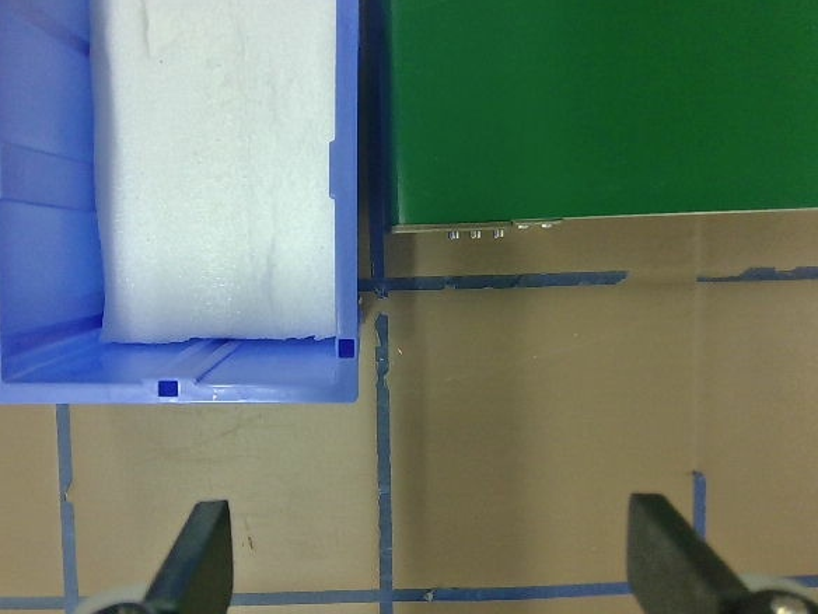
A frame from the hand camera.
What direction, left or right, puts the gripper in line with the blue bin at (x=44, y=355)?
Left for the blue bin.
If the hand keeps moving straight where it points, how far until the fingertips are level with the blue bin (cm)?
Looks like 22.5 cm.
